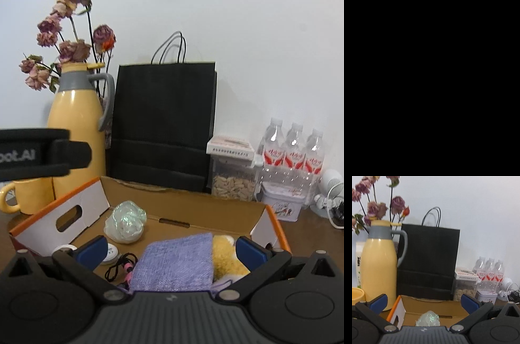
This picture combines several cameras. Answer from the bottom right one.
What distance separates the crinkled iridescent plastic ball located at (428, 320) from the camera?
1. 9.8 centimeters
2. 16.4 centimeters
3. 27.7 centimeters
3
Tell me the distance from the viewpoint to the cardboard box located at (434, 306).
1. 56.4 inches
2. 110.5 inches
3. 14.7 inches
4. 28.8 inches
3
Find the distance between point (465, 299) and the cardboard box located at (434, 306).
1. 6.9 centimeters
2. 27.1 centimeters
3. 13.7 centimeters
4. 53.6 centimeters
2
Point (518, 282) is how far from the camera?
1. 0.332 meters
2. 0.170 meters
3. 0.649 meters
3
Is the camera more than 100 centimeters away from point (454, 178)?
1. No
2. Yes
1
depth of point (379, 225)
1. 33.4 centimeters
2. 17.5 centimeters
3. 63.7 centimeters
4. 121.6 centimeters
1
